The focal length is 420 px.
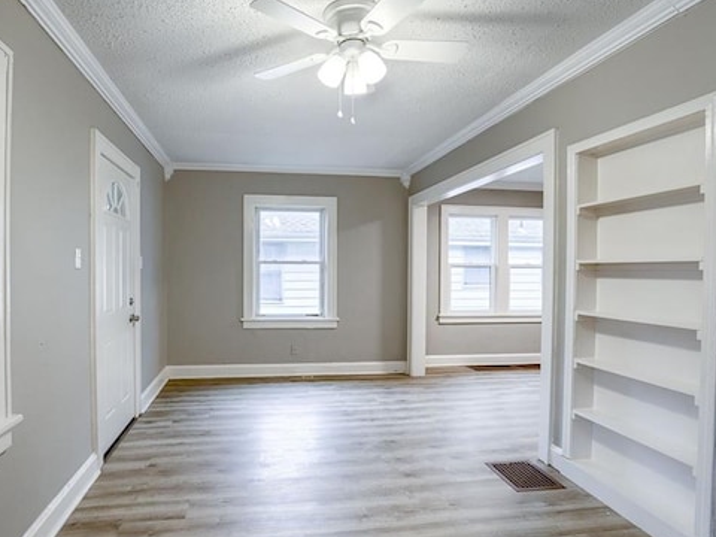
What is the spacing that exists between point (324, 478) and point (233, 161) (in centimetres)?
354

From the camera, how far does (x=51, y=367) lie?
1.92 meters

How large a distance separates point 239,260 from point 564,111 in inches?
142

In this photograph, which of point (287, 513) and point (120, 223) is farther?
point (120, 223)

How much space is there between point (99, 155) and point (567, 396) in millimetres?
3278

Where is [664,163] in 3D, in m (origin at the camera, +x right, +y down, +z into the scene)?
(1.53, -0.53, 2.28)

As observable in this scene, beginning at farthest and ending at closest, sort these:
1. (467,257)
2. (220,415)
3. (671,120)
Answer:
(467,257), (220,415), (671,120)

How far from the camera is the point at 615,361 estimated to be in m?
2.54

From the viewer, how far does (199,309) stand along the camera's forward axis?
4876mm

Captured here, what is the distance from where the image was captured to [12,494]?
1.58 metres

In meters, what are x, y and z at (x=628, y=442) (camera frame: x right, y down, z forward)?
(1.51, 0.98, 2.49)

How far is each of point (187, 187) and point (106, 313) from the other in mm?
2429

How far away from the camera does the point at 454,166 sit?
417 cm

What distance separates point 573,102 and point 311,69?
5.21ft

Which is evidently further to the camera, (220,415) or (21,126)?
(220,415)

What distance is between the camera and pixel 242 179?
497cm

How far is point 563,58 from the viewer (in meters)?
2.58

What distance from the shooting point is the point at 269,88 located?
112 inches

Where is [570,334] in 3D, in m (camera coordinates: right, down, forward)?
(1.27, 0.40, 2.67)

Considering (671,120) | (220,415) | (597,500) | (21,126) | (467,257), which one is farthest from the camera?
(467,257)

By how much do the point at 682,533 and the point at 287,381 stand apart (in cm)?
357

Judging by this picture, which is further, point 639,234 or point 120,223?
point 120,223

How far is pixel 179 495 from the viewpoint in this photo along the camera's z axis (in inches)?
89.7
